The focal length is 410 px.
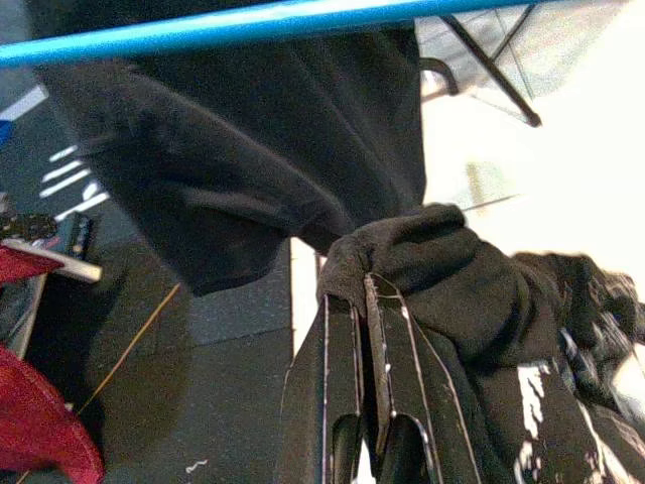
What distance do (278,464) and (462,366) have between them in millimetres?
71

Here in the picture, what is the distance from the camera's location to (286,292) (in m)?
1.019

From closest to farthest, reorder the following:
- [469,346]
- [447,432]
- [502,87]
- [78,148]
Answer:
[447,432] < [469,346] < [78,148] < [502,87]

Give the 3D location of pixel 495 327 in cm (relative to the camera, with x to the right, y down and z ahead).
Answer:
(4.9, 2.4, 11.8)

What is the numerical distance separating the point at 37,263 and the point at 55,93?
980 millimetres

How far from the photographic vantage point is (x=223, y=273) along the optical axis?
425 mm

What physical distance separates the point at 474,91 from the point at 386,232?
1.089 metres

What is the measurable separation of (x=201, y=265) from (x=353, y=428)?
14.51 inches

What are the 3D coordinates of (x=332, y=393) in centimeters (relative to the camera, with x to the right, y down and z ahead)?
(0.1, 2.4, 6.4)

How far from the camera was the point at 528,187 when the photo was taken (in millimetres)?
896

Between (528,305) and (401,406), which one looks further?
(528,305)

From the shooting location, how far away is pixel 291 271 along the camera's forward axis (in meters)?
1.041

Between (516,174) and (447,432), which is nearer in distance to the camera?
(447,432)

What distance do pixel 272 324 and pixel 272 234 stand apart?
61.6 cm

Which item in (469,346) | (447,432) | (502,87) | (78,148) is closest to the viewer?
(447,432)

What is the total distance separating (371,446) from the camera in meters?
0.065

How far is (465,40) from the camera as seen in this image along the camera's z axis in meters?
0.842

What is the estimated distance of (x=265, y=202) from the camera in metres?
0.388

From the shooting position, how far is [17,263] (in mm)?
1026

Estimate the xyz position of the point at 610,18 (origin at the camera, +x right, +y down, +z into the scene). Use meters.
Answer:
(0.677, -0.531, 0.962)

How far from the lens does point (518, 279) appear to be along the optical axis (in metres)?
0.131

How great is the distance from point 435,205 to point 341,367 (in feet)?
0.252

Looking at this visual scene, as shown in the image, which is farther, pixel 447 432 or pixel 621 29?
pixel 621 29
